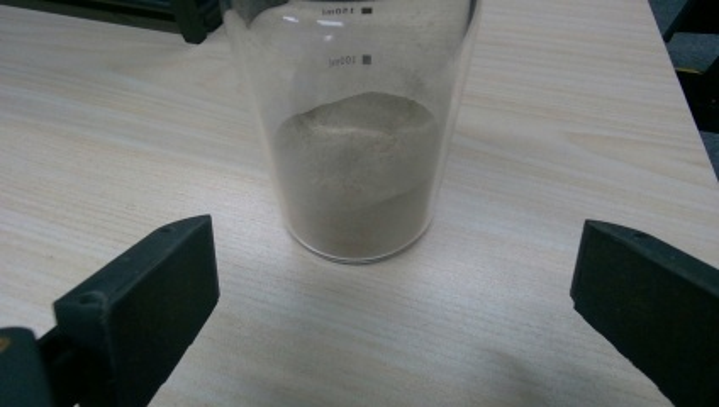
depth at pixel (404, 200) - 11 centimeters
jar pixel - (360, 160)
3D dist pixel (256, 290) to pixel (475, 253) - 8 centimeters
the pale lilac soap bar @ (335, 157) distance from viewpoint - no pale lilac soap bar in view
